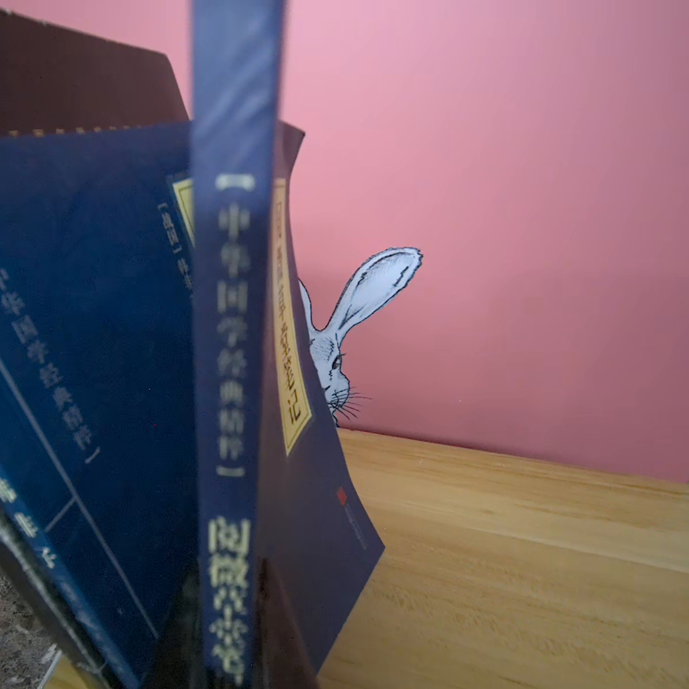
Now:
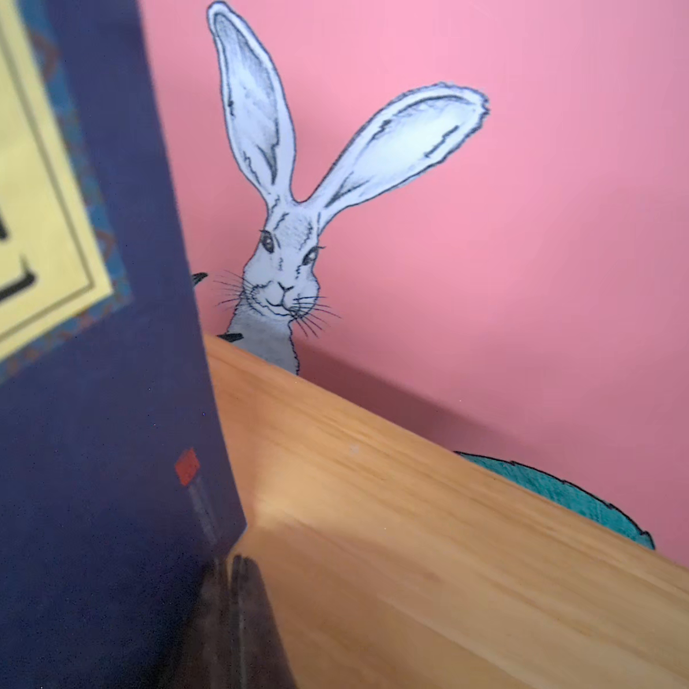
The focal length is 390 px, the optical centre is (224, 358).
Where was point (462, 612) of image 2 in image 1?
[510, 523]
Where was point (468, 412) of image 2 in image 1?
[488, 443]
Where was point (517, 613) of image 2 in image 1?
[539, 517]
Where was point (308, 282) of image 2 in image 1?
[340, 379]
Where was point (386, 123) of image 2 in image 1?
[364, 274]
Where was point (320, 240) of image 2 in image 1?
[341, 350]
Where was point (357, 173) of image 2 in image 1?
[354, 305]
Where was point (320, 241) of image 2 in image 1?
[341, 351]
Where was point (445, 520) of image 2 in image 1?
[485, 484]
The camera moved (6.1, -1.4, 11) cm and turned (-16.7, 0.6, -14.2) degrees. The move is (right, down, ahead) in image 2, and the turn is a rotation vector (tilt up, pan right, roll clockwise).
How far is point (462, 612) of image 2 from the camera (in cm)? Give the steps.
In image 1: (510, 523)
Lens distortion: small, but non-square pixels can throw off triangulation
Depth ≈ 10.5 cm
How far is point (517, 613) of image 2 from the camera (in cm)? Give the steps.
In image 1: (539, 517)
Lens distortion: small, but non-square pixels can throw off triangulation
Depth ≈ 10.7 cm
